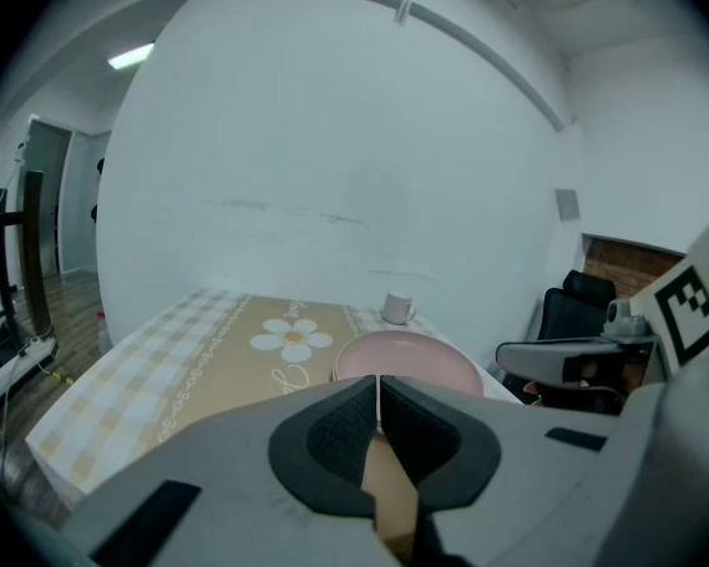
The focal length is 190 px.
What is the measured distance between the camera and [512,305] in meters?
0.88

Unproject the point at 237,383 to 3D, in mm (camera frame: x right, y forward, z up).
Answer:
(-188, 255, -155)

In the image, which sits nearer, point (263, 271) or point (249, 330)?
point (249, 330)

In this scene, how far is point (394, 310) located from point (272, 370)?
1.250ft

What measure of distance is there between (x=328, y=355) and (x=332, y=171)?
52.8 cm

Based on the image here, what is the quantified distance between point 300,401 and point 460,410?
0.228ft

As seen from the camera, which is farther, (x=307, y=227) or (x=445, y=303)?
(x=445, y=303)

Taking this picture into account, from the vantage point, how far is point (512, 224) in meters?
0.73

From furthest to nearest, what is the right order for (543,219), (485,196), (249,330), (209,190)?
(543,219)
(485,196)
(209,190)
(249,330)

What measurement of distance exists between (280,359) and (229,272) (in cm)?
39.3

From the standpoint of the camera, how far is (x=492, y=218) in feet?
2.29

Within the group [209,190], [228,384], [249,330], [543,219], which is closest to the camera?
[228,384]

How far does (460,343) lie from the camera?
2.772 ft

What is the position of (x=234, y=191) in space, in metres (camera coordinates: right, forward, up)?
(-0.371, 0.502, 0.281)

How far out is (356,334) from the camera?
48.0cm

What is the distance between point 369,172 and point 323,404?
0.64 metres

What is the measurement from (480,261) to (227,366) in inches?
37.20

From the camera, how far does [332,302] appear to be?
0.65 m

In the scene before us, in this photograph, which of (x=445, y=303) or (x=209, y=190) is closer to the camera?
(x=209, y=190)

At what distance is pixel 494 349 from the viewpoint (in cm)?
93.7

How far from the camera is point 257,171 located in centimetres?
50.0

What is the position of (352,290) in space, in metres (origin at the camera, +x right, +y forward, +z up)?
(-0.009, 0.656, -0.026)

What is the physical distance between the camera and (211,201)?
494 millimetres
